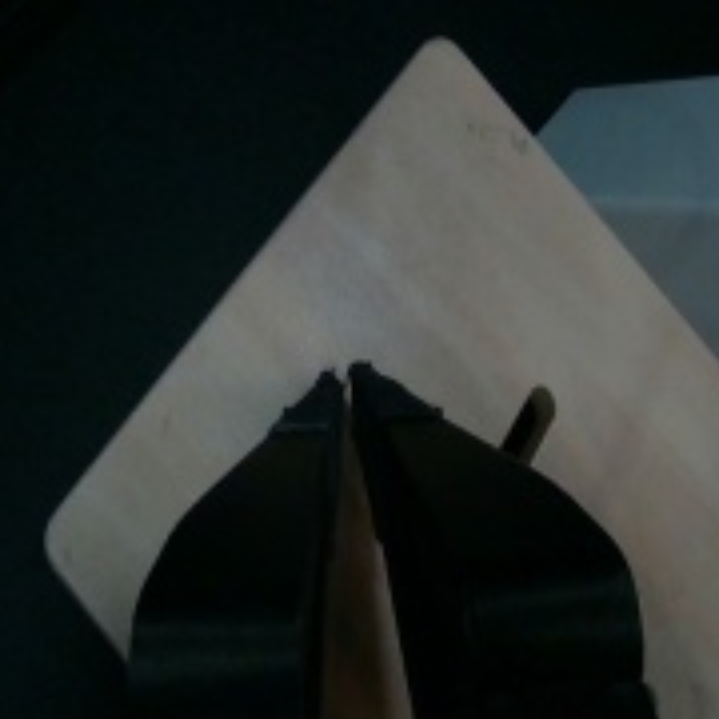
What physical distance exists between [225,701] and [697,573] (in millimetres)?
133

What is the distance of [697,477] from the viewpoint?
0.535 ft

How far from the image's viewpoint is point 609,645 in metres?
0.074

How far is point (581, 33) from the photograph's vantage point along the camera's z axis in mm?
328

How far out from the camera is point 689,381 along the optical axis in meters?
0.166

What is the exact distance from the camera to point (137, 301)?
0.260 m

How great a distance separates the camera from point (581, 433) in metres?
0.155

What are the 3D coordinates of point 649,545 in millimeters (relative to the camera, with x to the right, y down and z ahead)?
(70, 34, 157)

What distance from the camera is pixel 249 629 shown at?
0.071 m

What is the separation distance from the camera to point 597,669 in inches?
2.90

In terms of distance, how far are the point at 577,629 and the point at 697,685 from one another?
105 mm

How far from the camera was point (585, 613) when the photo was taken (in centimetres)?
7.4

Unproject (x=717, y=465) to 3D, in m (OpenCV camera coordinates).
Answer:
(0.092, 0.020, 0.165)

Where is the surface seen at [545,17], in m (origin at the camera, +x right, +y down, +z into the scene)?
(0.097, -0.134, 0.324)

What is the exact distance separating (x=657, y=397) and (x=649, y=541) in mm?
27
